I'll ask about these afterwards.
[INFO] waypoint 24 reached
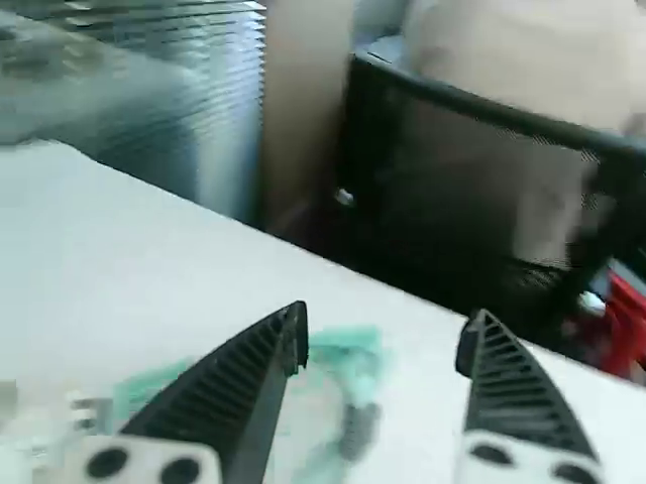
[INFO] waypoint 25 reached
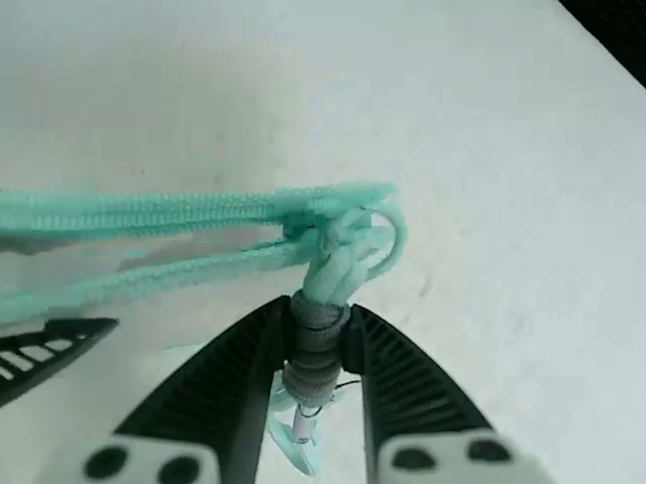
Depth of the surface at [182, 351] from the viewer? 30.2 centimeters
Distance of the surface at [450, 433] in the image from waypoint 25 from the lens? 8.5 centimeters
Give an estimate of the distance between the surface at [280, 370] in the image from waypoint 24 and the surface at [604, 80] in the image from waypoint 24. 73.7 centimeters
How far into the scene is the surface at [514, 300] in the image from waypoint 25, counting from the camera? 34.5 centimeters
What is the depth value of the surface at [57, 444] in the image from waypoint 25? 28.2 centimeters
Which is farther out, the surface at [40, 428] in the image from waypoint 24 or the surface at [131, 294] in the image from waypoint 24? the surface at [131, 294] in the image from waypoint 24
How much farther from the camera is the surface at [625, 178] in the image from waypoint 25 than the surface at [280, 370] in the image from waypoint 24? 25.6 centimeters
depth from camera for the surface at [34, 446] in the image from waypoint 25 28.0 centimeters
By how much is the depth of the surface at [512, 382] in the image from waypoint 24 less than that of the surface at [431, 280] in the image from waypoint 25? 23.7 centimeters
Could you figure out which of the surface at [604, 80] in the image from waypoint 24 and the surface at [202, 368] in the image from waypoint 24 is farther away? the surface at [604, 80] in the image from waypoint 24
